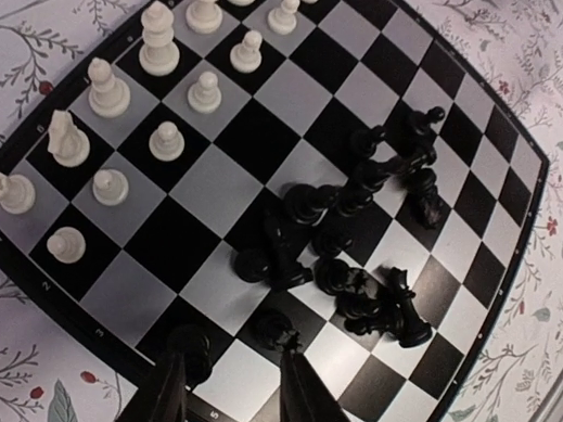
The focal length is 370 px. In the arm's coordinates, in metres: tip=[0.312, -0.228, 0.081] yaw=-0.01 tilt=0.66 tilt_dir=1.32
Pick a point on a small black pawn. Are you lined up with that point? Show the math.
Small black pawn: at (251, 263)
Spot straight below the gripper: (207, 326)
Gap right in the picture ~ 0.018 m
Gap up in the picture ~ 0.028 m
Picture right, in the arm's axes = (cos(yaw), sin(yaw)) = (cos(-0.01), sin(-0.01)) = (1.000, -0.010)
Picture up, in the arm's axes = (-sin(yaw), cos(yaw)) = (0.010, 1.000)
Move = gap right * picture right + gap up * picture up = 0.018 * (1.000, -0.010) + 0.028 * (0.010, 1.000) = (0.018, 0.028) m
Goal = tip + move = (0.312, -0.228) + (0.018, 0.028) = (0.330, -0.200) m
Distance to move = sqrt(0.018**2 + 0.028**2) = 0.033 m
Lined up (within 0.02 m)? 0.033 >= 0.02, so no
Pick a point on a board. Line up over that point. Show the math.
Board: at (361, 61)
Spot straight below the gripper: (207, 326)
Gap right in the picture ~ 0.087 m
Gap up in the picture ~ 0.138 m
Picture right, in the arm's axes = (cos(yaw), sin(yaw)) = (cos(-0.01), sin(-0.01)) = (1.000, -0.010)
Picture up, in the arm's axes = (-sin(yaw), cos(yaw)) = (0.010, 1.000)
Move = gap right * picture right + gap up * picture up = 0.087 * (1.000, -0.010) + 0.138 * (0.010, 1.000) = (0.088, 0.137) m
Goal = tip + move = (0.312, -0.228) + (0.088, 0.137) = (0.400, -0.091) m
Distance to move = sqrt(0.088**2 + 0.137**2) = 0.163 m
Lined up before the move (within 0.02 m)? 0.163 >= 0.02, so no
